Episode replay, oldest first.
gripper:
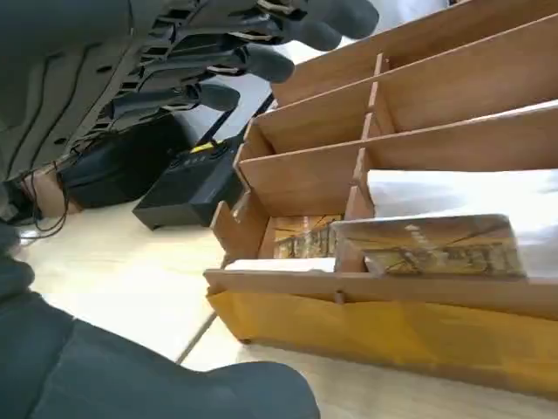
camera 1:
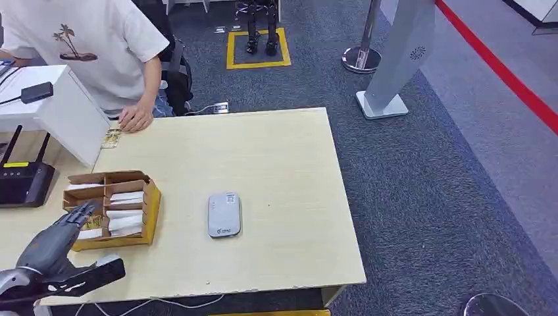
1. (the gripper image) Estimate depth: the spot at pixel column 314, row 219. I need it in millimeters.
~268 mm.
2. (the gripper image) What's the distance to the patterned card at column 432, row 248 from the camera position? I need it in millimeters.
~130 mm.
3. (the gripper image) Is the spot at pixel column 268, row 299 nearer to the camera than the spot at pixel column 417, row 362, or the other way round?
The spot at pixel column 417, row 362.
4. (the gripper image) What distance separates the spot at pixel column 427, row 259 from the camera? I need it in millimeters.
~140 mm.
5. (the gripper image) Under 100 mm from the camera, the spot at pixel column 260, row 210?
No.
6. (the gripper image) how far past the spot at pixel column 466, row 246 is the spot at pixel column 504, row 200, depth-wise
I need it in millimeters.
~49 mm.
